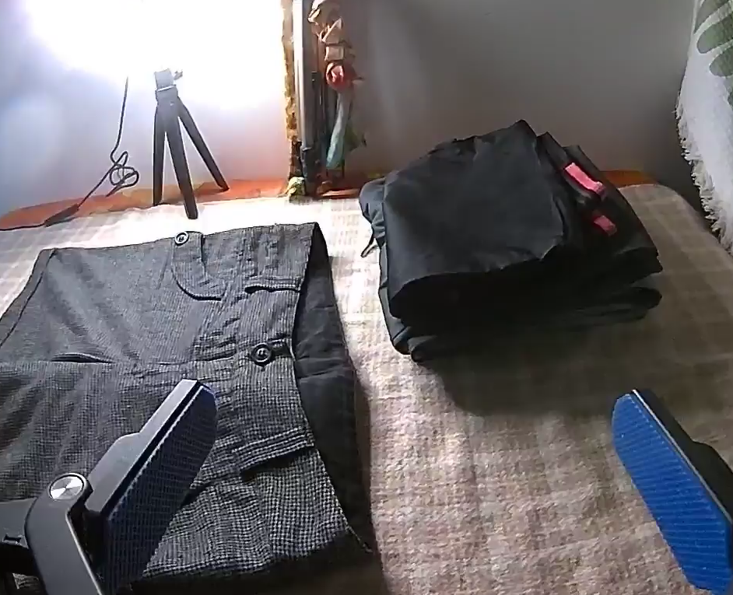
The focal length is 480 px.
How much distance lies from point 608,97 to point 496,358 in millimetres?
459

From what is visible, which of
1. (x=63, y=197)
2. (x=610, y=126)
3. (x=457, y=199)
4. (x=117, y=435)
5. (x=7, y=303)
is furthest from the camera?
(x=63, y=197)

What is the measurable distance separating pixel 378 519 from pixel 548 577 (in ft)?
0.357

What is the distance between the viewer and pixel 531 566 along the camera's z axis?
0.234 m

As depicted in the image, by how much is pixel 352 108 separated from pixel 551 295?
36.6 cm

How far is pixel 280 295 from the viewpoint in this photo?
0.432 meters

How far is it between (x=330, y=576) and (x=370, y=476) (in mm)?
74

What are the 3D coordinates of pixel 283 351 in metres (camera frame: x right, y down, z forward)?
(-0.064, 0.041, 0.359)

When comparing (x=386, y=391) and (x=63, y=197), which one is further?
(x=63, y=197)

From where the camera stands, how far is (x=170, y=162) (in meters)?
0.642

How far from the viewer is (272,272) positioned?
0.462 m

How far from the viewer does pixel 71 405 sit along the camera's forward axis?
1.086ft

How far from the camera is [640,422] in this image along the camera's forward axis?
0.296 ft

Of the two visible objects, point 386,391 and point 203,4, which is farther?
point 203,4

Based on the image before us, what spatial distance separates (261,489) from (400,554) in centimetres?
9.1

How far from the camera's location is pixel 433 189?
0.439m

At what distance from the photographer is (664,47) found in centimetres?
51.4

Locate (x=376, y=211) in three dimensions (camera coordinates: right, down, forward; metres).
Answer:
(0.009, -0.086, 0.471)

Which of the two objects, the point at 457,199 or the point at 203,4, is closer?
the point at 457,199

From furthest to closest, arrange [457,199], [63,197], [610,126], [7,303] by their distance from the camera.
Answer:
1. [63,197]
2. [610,126]
3. [7,303]
4. [457,199]

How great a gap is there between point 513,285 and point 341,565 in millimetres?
221

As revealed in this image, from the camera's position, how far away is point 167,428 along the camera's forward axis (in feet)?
0.296

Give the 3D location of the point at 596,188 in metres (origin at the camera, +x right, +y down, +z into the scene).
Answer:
(0.190, -0.089, 0.354)
